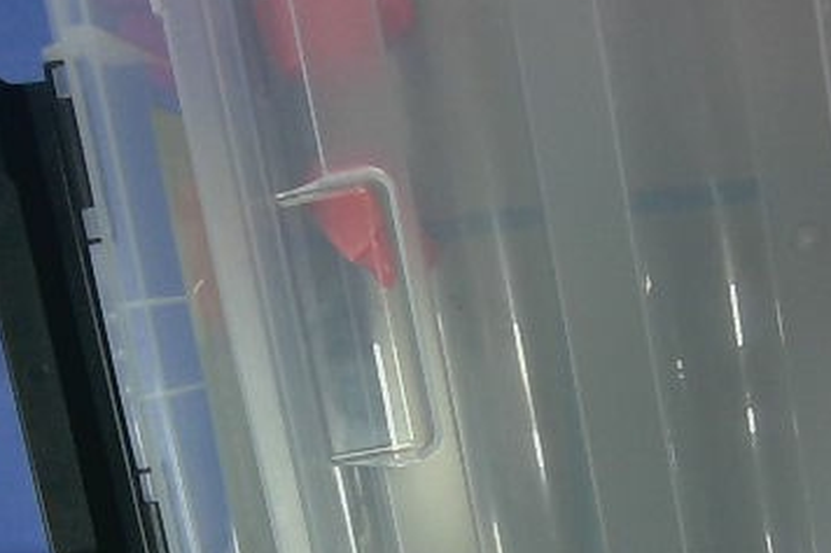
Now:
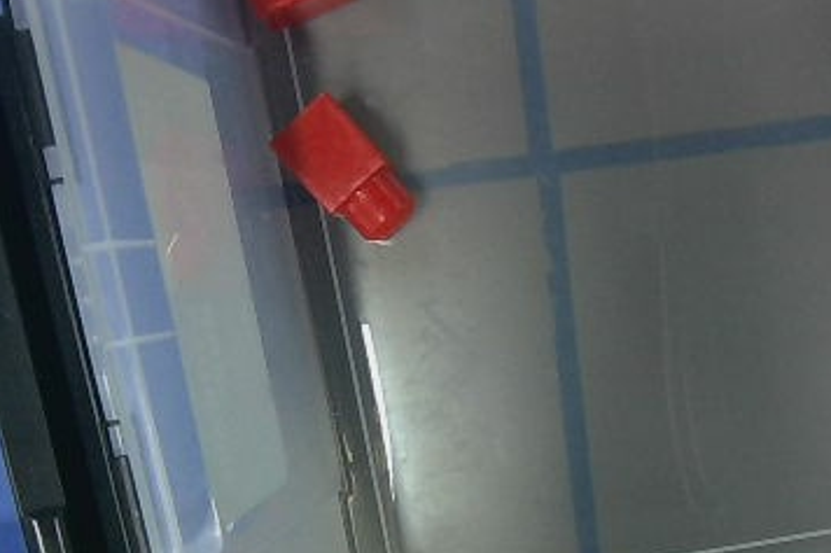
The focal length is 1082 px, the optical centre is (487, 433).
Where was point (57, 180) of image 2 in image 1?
[95, 240]
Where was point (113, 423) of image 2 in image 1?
[144, 471]
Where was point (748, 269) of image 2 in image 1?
[751, 318]
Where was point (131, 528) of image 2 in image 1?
out of view
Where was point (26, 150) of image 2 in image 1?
[65, 210]
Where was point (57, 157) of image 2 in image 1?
[95, 218]
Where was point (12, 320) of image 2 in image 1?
[49, 371]
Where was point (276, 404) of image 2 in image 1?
[295, 447]
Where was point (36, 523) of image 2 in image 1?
out of view
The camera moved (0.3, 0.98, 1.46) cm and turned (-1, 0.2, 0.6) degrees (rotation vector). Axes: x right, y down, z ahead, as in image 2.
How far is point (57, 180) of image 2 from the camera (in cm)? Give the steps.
Same point in image 1: (95, 240)
Lens distortion: small
Without the rotation = (95, 240) rotated by (1, -0.2, -0.6) degrees = (87, 224)
Parallax in y = 224 - 180 = 44 px
Pixels from centre = 224 - 433 = -209 px
Depth = (focal length × move down - pixels from centre × move ahead) / parallax = (1082 × 0.98 - (-209) × 1.46) / 44 = (1060.36 - (-305.14)) / 44 = 1365.5 / 44 = 31.0 cm
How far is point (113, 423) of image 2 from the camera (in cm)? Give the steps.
Same point in image 1: (144, 471)
Lens distortion: small
Without the rotation = (144, 471) rotated by (1, -0.2, -0.6) degrees = (140, 456)
Parallax in y = 456 - 423 = 33 px
Pixels from centre = 456 - 433 = 23 px
Depth = (focal length × move down - pixels from centre × move ahead) / parallax = (1082 × 0.98 - 23 × 1.46) / 33 = (1060.36 - 33.58) / 33 = 1026.78 / 33 = 31.1 cm
